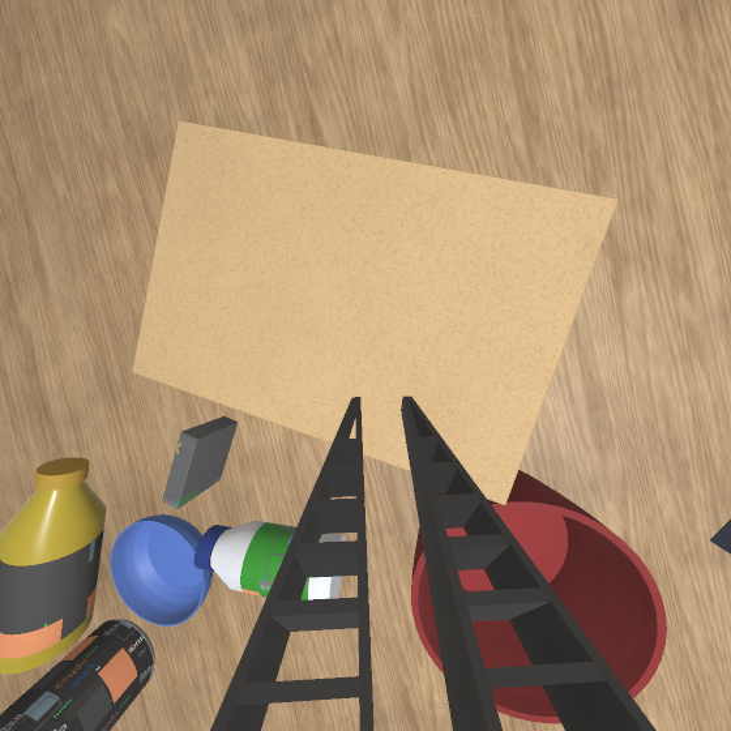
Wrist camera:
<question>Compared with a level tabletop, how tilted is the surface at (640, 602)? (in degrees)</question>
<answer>86</answer>
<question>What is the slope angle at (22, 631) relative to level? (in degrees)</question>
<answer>31</answer>
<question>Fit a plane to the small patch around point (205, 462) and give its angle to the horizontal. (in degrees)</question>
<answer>90</answer>
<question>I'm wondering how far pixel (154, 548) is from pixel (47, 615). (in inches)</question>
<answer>3.1</answer>
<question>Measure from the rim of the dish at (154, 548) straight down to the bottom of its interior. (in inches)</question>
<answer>0.9</answer>
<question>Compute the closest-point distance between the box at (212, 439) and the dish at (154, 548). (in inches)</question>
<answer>1.6</answer>
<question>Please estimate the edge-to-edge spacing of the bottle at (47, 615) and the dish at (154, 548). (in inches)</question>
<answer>0.9</answer>
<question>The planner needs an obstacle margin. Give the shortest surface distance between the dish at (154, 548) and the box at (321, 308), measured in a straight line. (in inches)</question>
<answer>5.5</answer>
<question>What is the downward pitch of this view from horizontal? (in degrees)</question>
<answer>80</answer>
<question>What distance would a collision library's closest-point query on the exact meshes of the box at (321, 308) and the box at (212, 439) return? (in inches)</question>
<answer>1.7</answer>
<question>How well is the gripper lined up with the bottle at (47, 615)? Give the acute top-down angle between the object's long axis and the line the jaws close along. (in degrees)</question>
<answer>77</answer>
